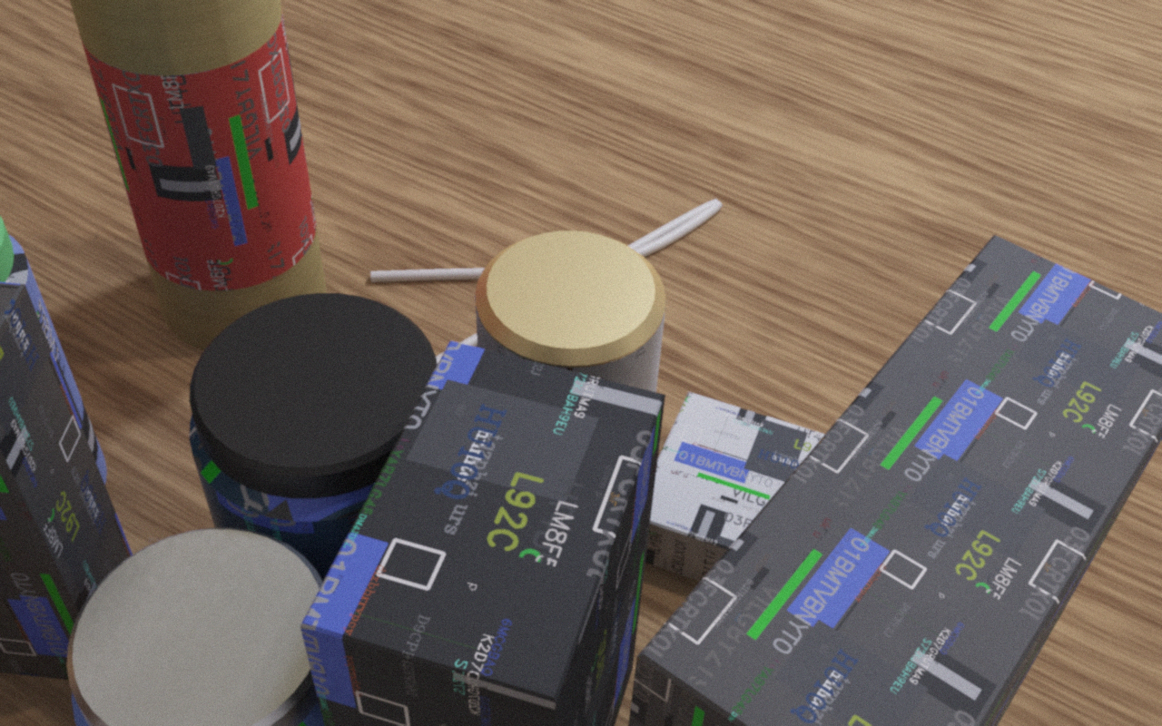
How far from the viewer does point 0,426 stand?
0.368 metres

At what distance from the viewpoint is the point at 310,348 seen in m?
0.416

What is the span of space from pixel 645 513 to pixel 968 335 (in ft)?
0.415

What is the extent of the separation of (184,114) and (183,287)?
0.312 feet

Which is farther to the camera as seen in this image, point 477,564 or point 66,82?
point 66,82

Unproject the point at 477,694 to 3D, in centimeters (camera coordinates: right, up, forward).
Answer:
(-2.5, -8.0, 31.1)

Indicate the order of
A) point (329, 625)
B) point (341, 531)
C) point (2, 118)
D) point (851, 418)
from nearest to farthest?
point (851, 418) < point (329, 625) < point (341, 531) < point (2, 118)

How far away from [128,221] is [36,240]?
0.044 metres

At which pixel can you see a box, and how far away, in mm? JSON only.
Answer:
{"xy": [494, 554], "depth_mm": 328}

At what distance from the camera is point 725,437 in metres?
0.523

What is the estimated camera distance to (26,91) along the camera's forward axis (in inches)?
27.97

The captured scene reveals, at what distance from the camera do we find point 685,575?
51.0cm

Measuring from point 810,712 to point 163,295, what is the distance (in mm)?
417

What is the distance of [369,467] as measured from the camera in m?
0.390

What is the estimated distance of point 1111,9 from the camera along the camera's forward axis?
80.0 cm

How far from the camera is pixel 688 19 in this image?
2.554ft

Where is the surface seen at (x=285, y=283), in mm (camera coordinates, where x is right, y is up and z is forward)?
(-130, 35, 568)

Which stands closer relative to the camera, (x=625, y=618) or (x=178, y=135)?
(x=625, y=618)
